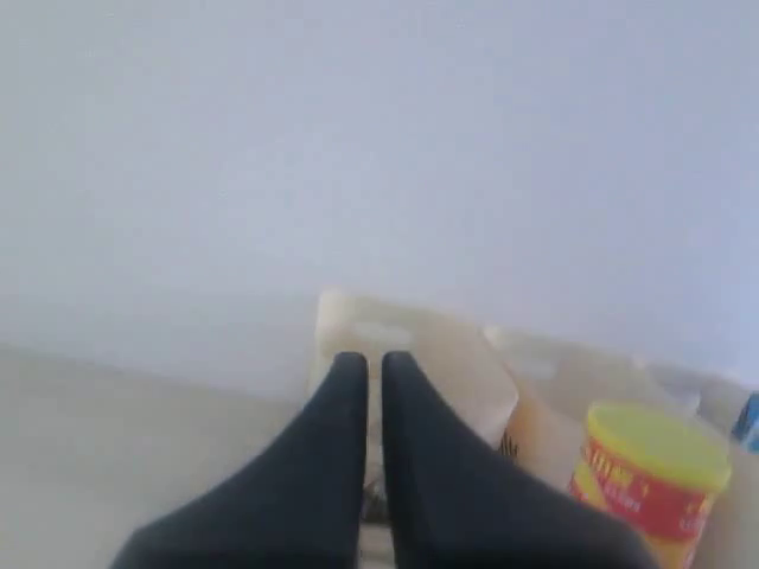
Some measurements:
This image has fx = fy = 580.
what's the forward distance to the yellow tube located at x=646, y=474 from the fingertips along the gripper's pointing direction
Report lengths in cm. Round it. Format: JSON -> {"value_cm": 13}
right of the claw: the yellow tube located at x=646, y=474? Format: JSON -> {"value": true}
